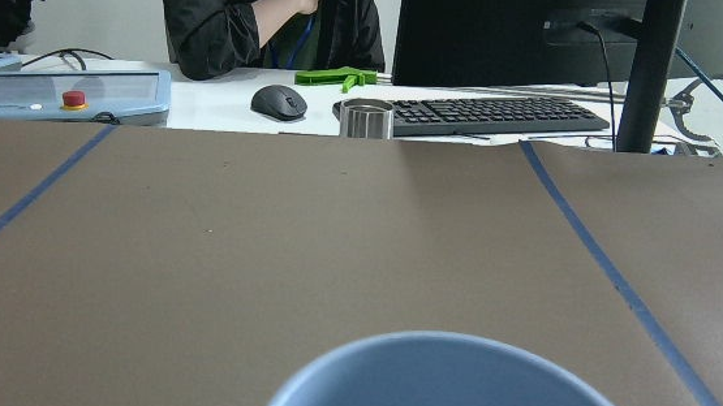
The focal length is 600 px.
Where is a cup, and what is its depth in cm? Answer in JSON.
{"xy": [364, 117], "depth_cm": 61.6}
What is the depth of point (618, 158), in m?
0.593
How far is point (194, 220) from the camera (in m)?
0.419
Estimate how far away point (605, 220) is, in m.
0.461
